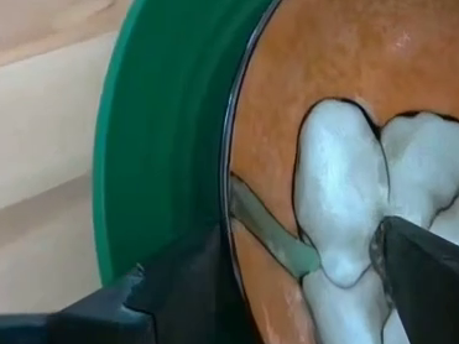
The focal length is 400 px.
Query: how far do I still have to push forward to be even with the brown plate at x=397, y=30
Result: 0.071 metres
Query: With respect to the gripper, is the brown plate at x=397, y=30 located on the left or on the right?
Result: Right
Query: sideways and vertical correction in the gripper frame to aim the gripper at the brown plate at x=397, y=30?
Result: 0.041 metres to the right / 0.050 metres up
